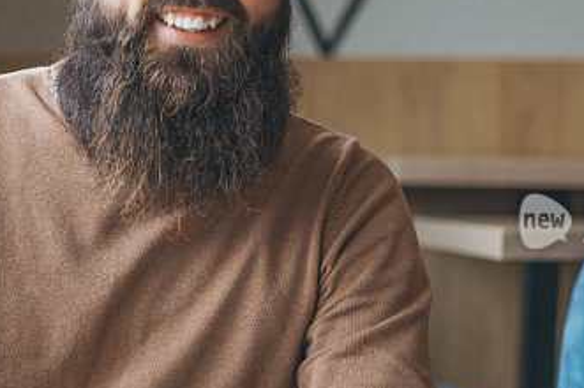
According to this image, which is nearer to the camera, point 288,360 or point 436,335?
point 288,360

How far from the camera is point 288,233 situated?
1345 mm

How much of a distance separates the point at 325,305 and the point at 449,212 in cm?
182

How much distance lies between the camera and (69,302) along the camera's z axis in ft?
4.13

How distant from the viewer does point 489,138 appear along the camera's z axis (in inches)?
133

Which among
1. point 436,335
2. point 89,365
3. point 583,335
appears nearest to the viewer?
point 89,365

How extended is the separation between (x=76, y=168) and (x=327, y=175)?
26 centimetres

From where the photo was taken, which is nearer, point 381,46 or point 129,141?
point 129,141

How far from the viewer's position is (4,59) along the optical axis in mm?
3241

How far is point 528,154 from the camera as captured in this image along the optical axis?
3.40m

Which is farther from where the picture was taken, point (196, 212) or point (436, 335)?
point (436, 335)

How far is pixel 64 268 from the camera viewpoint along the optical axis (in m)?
1.27

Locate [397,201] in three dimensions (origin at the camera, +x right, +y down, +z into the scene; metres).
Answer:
(0.11, 0.01, 1.39)

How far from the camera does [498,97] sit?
3381 millimetres

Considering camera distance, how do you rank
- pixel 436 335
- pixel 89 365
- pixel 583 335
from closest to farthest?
pixel 89 365 → pixel 583 335 → pixel 436 335

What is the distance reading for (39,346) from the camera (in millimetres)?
1243

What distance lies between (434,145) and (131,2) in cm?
207

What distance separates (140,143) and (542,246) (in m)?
1.12

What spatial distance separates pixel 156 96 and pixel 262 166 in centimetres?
14

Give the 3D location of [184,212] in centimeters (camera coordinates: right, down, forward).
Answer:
(-11, 2, 133)

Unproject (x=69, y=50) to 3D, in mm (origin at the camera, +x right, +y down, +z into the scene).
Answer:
(-248, -161, 1469)

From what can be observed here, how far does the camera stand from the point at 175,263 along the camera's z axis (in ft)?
4.30

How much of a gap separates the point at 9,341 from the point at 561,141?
2375 mm
